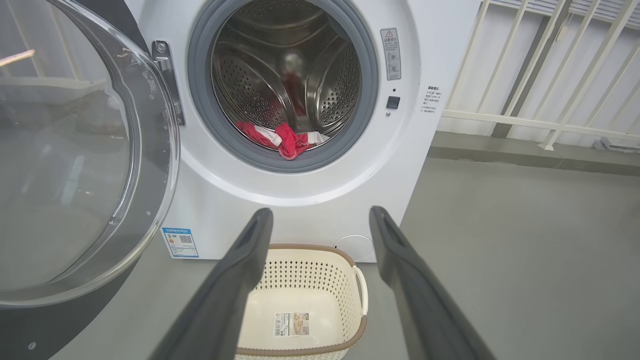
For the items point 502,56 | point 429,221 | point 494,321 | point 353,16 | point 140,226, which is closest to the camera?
point 140,226

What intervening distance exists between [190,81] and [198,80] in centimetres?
1.4

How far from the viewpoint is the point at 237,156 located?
1.711 feet

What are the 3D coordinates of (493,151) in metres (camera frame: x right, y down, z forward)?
(1.033, -0.255, 1.439)

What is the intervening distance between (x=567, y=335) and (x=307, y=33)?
1091mm

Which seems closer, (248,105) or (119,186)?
(119,186)

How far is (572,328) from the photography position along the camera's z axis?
24.52 inches

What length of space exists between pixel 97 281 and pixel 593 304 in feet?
3.817

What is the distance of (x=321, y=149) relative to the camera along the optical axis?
54.1cm

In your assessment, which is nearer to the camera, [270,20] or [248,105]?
[270,20]

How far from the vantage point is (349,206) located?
0.586m

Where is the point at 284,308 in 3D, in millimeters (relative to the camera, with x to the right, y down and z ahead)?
(-94, 289, 607)

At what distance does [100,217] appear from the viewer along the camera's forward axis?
31.2cm

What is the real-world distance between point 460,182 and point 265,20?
43.66 inches

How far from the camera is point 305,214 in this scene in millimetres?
593

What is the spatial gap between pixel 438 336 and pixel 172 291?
0.728 m

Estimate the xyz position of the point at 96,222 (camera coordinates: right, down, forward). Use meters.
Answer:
(-0.295, 0.037, 0.307)

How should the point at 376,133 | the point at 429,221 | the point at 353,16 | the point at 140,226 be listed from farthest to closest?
1. the point at 429,221
2. the point at 376,133
3. the point at 353,16
4. the point at 140,226

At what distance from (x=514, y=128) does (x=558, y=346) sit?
5.027ft

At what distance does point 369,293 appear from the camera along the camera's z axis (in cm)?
66.5

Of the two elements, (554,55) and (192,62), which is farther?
(554,55)

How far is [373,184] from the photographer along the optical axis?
0.553m

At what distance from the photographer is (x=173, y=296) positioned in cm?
60.4
